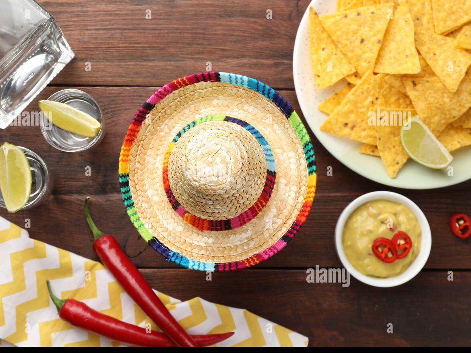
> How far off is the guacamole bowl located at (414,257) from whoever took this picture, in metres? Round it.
I'd estimate 0.46 m.
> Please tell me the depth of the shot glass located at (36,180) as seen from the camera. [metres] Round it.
Close to 0.48 m.
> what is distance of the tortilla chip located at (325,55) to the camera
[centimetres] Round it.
The depth is 45 cm.
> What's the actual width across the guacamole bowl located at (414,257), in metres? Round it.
Around 0.07 m, I'd say.
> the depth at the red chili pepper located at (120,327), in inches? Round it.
It's roughly 18 in from the lens.
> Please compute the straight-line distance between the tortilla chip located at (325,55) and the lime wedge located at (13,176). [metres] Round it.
~0.24 m
